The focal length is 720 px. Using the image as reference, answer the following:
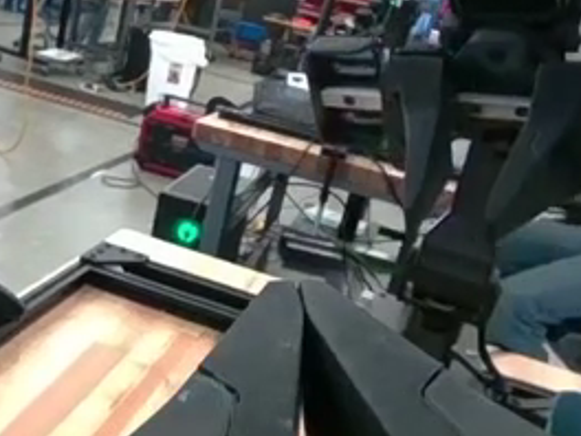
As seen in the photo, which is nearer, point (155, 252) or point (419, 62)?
point (419, 62)

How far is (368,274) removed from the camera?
277.5 cm

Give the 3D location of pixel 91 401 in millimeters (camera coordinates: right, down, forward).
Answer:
(-164, 151, 580)

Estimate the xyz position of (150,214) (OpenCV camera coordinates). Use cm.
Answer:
(-69.2, -1.8, 347.9)

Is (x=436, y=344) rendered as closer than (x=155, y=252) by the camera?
Yes

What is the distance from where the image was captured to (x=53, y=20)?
207.61 inches

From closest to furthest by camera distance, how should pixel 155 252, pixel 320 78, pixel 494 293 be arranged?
pixel 320 78 → pixel 494 293 → pixel 155 252

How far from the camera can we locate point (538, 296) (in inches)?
74.76

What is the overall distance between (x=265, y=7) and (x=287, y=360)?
526.1cm

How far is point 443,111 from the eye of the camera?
1.024 ft

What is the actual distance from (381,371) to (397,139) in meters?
0.27

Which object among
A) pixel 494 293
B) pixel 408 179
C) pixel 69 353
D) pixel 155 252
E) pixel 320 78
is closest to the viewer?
pixel 408 179

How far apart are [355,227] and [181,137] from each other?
1269mm

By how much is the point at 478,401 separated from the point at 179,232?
2334 millimetres

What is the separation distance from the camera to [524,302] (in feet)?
6.26

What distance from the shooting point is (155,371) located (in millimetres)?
648

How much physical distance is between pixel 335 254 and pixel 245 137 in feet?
3.71

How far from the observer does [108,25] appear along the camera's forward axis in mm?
5395

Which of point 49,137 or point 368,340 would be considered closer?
point 368,340

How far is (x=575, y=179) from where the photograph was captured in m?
0.30

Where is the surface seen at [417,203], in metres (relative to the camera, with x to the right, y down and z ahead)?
(0.048, -0.006, 0.277)

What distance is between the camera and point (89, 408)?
57.0 cm

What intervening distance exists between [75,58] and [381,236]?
3.23 metres
